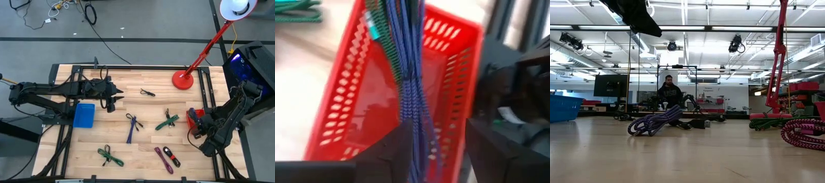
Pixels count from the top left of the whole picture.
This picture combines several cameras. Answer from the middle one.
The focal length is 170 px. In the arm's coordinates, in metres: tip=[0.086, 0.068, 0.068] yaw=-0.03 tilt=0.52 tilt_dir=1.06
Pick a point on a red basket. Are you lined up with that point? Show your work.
Red basket: at (341, 110)
Where the gripper would land: (426, 122)
Offset right in the image: about -0.070 m
Offset up in the image: about 0.010 m
Image right, in the arm's axes = (cos(yaw), sin(yaw)) = (cos(-0.03), sin(-0.03)) = (1.000, -0.030)
Image up, in the arm's axes = (-sin(yaw), cos(yaw)) = (0.030, 1.000)
Move = offset right * image right + offset up * image up = -0.070 * (1.000, -0.030) + 0.010 * (0.030, 1.000) = (-0.070, 0.012) m
Goal = tip + move = (0.086, 0.068) + (-0.070, 0.012) = (0.016, 0.080) m
Length of the move = sqrt((-0.070)^2 + 0.012^2) = 0.071 m
Lined up (within 0.02 m)? 0.071 >= 0.02, so no
